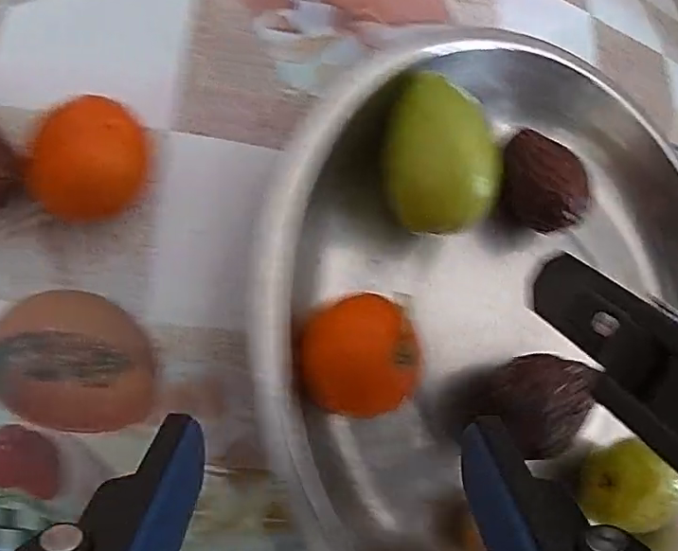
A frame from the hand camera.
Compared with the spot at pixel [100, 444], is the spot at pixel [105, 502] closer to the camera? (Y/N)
Y
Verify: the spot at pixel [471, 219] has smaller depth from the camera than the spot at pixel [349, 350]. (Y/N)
N
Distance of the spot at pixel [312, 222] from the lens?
169 millimeters
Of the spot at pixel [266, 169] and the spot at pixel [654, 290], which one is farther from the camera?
the spot at pixel [654, 290]
